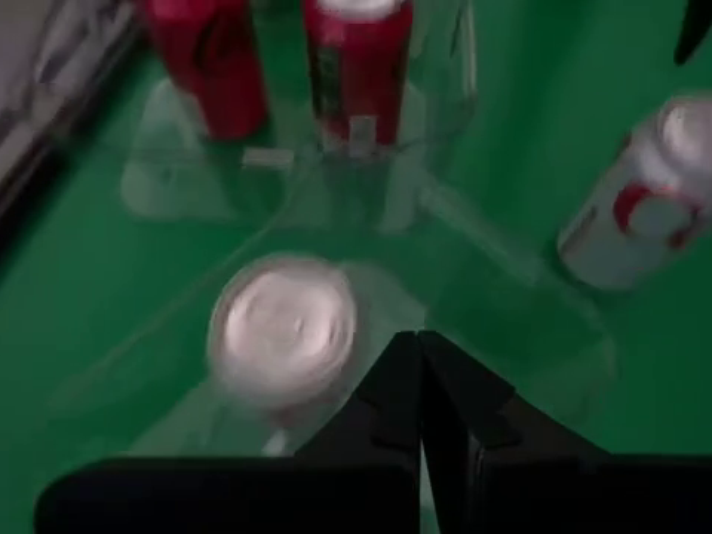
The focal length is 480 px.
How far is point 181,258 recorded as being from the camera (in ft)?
1.14

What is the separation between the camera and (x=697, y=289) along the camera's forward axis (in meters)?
0.34

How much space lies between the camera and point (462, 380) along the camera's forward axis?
7.8 cm

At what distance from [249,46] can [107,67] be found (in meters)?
0.17

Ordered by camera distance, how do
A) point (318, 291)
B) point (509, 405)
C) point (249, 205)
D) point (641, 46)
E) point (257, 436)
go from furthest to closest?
point (641, 46) → point (249, 205) → point (257, 436) → point (318, 291) → point (509, 405)

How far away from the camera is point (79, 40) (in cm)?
40.2

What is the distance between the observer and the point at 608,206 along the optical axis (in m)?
0.27

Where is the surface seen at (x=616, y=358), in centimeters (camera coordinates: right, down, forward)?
(17.5, 6.1, 31.6)

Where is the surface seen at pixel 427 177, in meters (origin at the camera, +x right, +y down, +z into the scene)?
(0.057, -0.071, 0.379)

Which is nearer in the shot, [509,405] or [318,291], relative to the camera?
[509,405]

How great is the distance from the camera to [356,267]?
345 millimetres

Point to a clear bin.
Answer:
[189,370]

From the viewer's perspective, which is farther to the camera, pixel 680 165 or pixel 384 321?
pixel 384 321

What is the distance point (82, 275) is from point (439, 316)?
25.2 cm

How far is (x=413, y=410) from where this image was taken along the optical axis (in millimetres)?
69

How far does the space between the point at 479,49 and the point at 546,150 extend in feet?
0.41

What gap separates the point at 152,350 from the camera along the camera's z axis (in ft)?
1.04

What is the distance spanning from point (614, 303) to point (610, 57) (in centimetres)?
25.4
